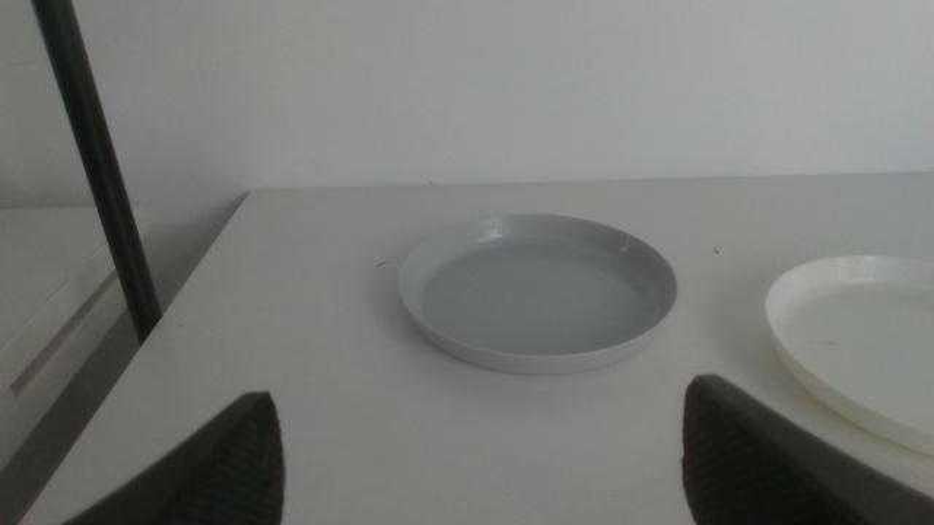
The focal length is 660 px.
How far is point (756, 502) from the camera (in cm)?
9.3
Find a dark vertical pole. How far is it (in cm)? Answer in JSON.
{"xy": [102, 168], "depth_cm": 40.1}
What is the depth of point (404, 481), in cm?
31.9
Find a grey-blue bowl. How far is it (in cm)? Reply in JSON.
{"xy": [536, 292], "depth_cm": 47.2}
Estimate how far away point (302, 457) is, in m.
0.335
